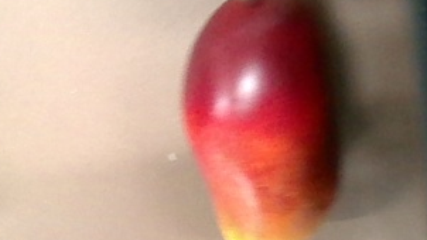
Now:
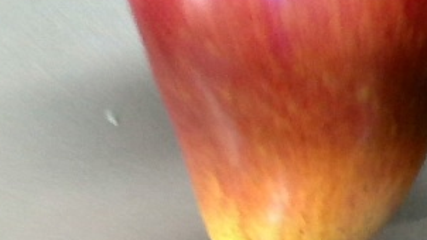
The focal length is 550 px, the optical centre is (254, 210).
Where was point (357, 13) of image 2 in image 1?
[288, 157]
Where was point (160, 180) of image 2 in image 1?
[197, 185]
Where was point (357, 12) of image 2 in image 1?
[288, 156]
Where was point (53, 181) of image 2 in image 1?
[137, 182]
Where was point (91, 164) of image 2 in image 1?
[159, 174]
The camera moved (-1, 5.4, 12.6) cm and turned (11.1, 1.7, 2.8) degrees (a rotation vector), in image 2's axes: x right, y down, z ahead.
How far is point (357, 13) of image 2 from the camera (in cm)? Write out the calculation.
In image 1: (288, 157)
Lens distortion: small
With the camera's turn undone = (288, 157) rotated by (-11.1, -1.7, -2.8) degrees = (272, 263)
Shift in y = 263 − 13 = 250 px
Pixels from centre = 263 − 210 = 53 px
Depth = (focal length × move down − pixels from centre × move ahead) ÷ shift = (550 × 5.4 − 53 × 12.6) ÷ 250 = (2970 − 667.8) ÷ 250 = 2302.2 ÷ 250 = 9.2 cm
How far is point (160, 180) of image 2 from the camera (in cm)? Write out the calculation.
In image 1: (197, 185)
Lens distortion: small
With the camera's turn undone = (197, 185) rotated by (-11.1, -1.7, -2.8) degrees = (181, 296)
Shift in y = 296 − 180 = 116 px
Pixels from centre = 296 − 210 = 86 px
Depth = (focal length × move down − pixels from centre × move ahead) ÷ shift = (550 × 5.4 − 86 × 12.6) ÷ 116 = (2970 − 1083.6) ÷ 116 = 1886.4 ÷ 116 = 16.3 cm
